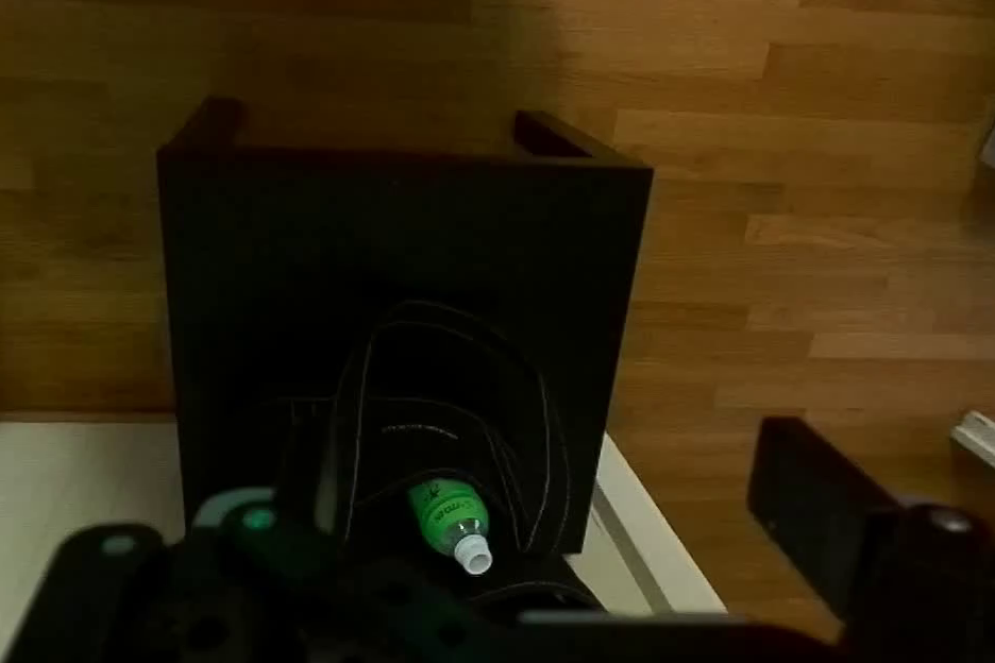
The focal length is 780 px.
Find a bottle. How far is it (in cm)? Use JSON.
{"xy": [447, 504], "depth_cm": 72.8}
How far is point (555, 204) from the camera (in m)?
0.879
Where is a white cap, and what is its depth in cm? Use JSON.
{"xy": [470, 549], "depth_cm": 69.6}
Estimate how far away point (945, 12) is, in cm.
125.3
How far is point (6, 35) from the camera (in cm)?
116.3
